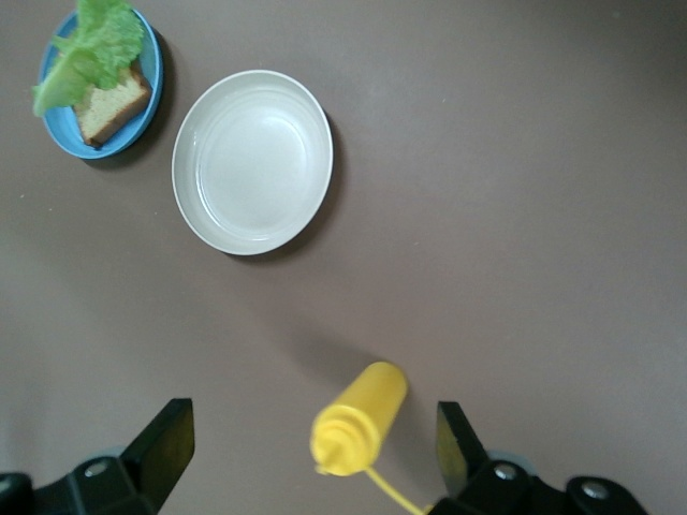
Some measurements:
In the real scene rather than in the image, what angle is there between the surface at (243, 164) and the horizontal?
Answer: 2°
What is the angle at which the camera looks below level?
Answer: 71°
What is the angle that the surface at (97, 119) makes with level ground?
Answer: 3°
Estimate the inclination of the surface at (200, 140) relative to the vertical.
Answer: 62°
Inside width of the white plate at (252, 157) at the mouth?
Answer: 18.6 cm
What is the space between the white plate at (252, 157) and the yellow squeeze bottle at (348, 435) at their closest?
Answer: 14.9 cm
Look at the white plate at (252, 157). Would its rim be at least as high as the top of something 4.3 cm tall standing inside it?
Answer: no
